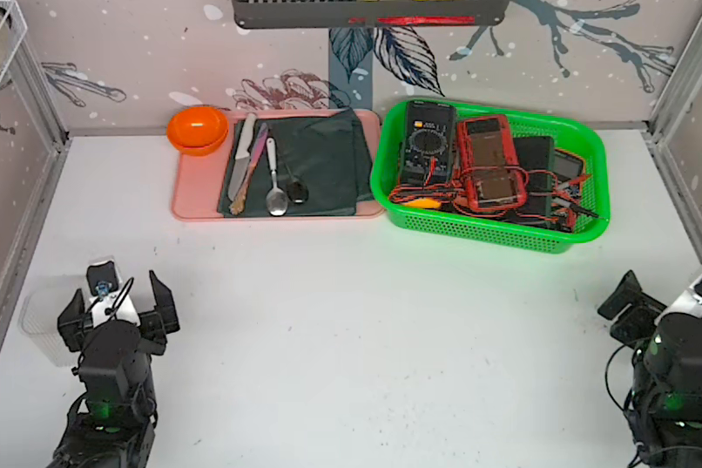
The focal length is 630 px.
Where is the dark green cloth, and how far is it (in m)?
(326, 152), 1.183 m
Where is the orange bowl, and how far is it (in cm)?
(193, 131), 117.9 cm
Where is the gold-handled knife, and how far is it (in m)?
(242, 165), 1.170 m
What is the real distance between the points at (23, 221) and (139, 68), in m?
0.353
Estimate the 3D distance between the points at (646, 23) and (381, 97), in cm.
48.6
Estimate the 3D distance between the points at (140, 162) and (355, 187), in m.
0.410
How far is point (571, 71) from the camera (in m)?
1.207
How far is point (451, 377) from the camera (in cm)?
91.2
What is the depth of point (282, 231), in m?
1.097
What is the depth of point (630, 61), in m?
1.199
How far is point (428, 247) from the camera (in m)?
1.050
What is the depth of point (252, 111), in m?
1.244
